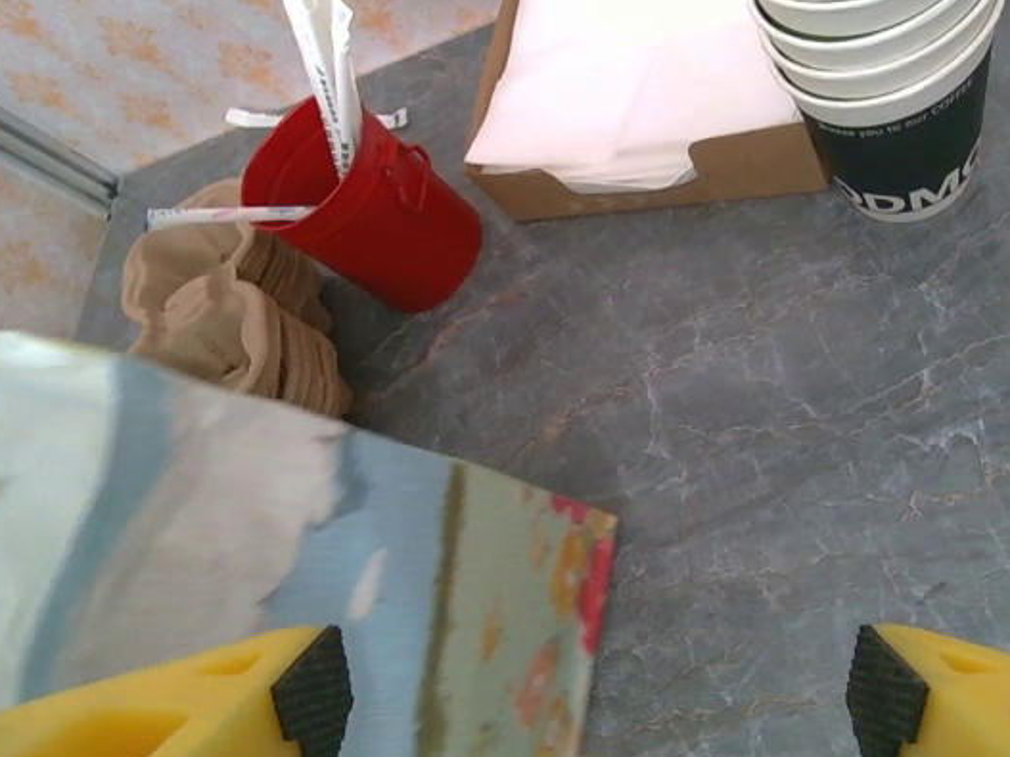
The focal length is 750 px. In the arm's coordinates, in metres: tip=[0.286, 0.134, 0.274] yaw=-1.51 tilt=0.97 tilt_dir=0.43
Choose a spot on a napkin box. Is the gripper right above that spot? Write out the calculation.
Napkin box: at (625, 58)
Spot straight below the gripper: (897, 693)
Gap right in the picture ≈ -0.089 m
Gap up in the picture ≈ 0.344 m
Picture right, in the arm's axes = (cos(yaw), sin(yaw)) = (cos(-1.51), sin(-1.51)) = (0.061, -0.998)
Picture up, in the arm's axes = (-sin(yaw), cos(yaw)) = (0.998, 0.061)
Move = gap right × picture right + gap up × picture up = -0.089 × (0.061, -0.998) + 0.344 × (0.998, 0.061) = (0.338, 0.110) m
Goal = tip + move = (0.286, 0.134) + (0.338, 0.110) = (0.624, 0.244) m
Distance to move = √(0.338² + 0.110²) = 0.355 m
Lined up (within 0.02 m)? 0.355 ≥ 0.02, so no
